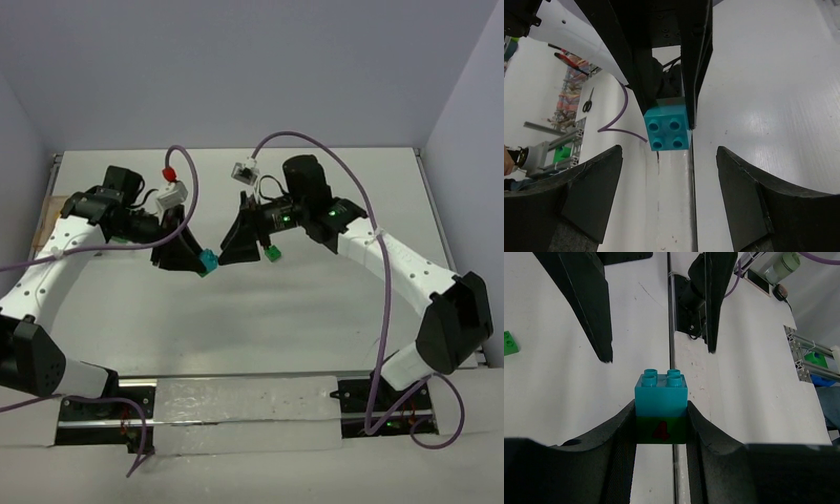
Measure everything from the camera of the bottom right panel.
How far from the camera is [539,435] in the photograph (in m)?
0.317

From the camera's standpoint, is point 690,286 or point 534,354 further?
point 690,286

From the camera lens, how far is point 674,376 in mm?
133

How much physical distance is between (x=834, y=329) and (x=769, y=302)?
87.9 cm

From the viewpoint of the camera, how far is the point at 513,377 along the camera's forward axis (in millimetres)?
328

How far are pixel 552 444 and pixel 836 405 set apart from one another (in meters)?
1.013

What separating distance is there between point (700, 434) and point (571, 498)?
5.1 cm

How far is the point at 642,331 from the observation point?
0.486m

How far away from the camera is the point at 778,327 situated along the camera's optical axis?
2.646ft

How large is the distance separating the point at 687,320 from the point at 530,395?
392 mm

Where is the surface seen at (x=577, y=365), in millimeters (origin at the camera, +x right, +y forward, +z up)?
(-175, 384, 22)

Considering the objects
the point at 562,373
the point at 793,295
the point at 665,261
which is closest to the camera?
the point at 562,373

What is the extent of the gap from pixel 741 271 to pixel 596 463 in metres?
0.883

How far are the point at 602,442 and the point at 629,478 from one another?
0.158 ft

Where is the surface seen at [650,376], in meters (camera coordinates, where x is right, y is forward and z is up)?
(-0.014, 0.132, 0.001)

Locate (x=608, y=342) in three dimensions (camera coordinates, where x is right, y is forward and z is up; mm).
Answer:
(-45, 149, 25)

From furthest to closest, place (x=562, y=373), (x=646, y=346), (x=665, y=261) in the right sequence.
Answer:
(x=665, y=261), (x=646, y=346), (x=562, y=373)

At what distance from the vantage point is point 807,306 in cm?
120.1

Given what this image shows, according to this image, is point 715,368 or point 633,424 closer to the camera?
point 633,424

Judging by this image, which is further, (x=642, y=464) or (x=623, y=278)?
(x=623, y=278)

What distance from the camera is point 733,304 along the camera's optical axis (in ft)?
2.355

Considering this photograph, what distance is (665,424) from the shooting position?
0.423 ft

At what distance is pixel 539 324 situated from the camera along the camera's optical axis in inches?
14.89
